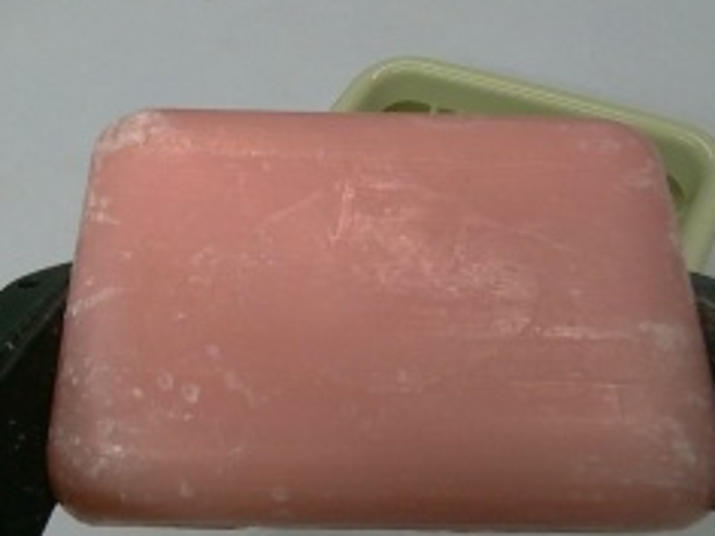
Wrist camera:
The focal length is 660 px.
### width of the pink soap bar? In metres, please. Leave out the unit.
0.050

### Along its longest axis, how long is the pink soap bar? In metres, please. Leave out the unit.
0.072

### Tell me the distance from the camera to the soap dish. In metres, please. Leave out the unit.
0.232

